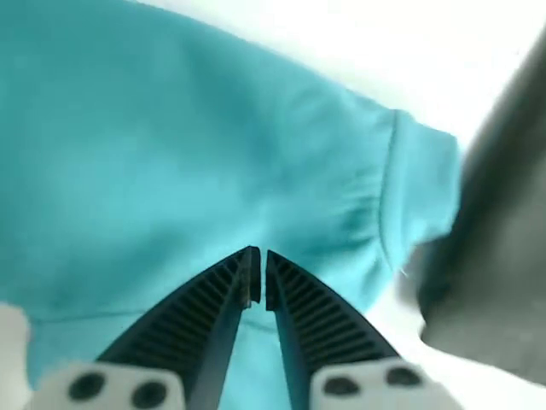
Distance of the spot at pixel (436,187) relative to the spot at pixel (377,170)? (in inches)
1.1 inches
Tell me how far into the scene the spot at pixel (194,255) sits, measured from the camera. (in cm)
17.3 centimetres
